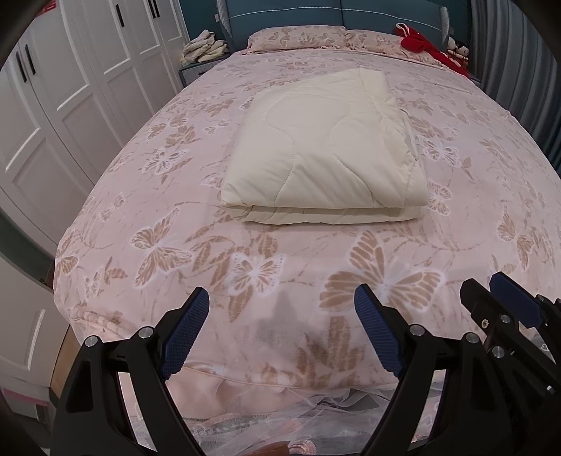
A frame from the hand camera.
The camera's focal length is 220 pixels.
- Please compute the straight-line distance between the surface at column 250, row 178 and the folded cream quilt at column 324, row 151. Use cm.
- About 8.2 cm apart.
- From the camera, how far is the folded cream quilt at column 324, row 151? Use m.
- Estimated at 0.205 m.
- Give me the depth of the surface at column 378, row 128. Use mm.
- Depth: 208 mm.
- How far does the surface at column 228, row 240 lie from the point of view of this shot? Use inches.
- Around 10.8 in.
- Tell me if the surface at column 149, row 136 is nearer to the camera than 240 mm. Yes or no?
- No.
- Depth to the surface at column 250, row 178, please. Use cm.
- 22.4 cm or so.
